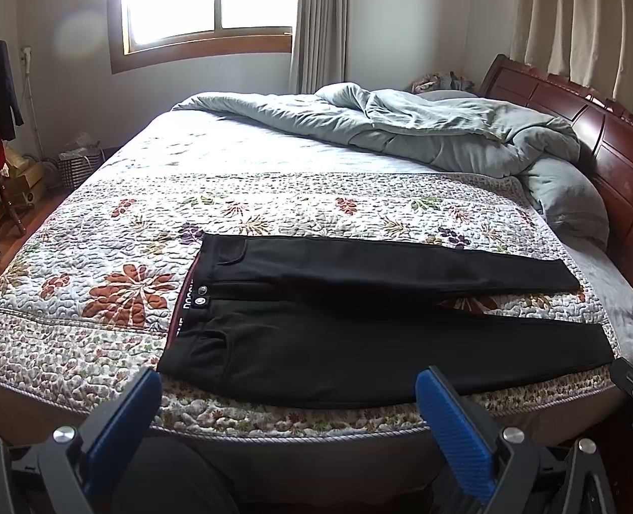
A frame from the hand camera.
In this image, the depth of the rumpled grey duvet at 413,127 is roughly 105.6 cm.
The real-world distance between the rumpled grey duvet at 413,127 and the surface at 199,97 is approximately 120.2 cm.
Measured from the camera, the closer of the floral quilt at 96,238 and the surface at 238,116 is the floral quilt at 96,238.
